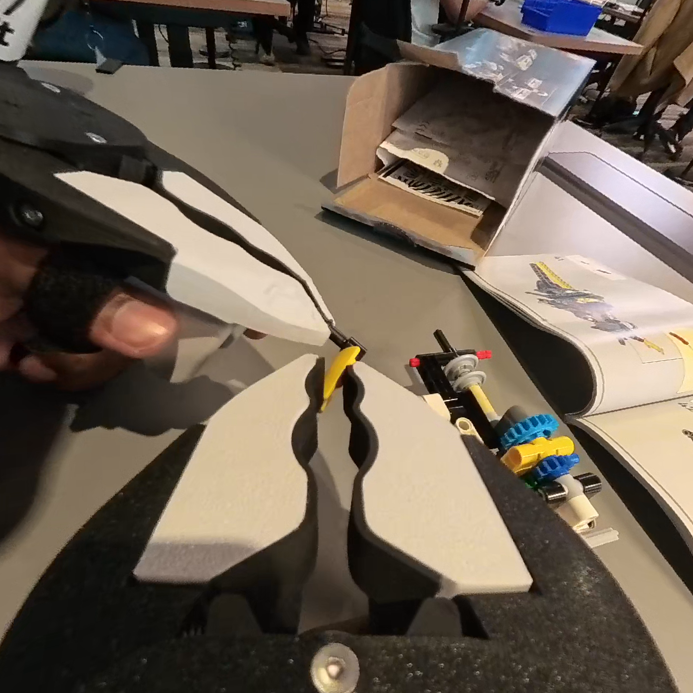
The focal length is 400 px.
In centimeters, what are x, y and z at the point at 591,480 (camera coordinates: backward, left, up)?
(-14.4, -8.9, -5.0)

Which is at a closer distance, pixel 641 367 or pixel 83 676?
pixel 83 676

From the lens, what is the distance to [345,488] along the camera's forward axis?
0.185 m

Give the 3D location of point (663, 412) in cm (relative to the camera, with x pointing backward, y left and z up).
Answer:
(-23.7, -18.4, -4.1)

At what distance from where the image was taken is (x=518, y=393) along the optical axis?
247 mm

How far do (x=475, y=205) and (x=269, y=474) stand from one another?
390mm

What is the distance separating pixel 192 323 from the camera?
0.464 feet

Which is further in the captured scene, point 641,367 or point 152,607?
point 641,367

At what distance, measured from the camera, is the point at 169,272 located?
122mm

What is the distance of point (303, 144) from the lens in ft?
1.505

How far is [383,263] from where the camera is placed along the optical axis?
32.3 cm

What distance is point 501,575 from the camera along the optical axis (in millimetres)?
62

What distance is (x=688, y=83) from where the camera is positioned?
288.0cm

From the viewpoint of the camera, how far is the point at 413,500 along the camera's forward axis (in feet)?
0.247

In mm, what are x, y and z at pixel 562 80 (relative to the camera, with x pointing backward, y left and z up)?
(-404, -196, 236)

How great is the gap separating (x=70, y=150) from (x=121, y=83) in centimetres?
46.7

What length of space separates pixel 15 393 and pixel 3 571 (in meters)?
0.088

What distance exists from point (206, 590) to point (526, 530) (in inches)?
2.18

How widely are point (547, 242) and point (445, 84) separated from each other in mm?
217

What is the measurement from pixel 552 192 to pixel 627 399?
0.320 metres
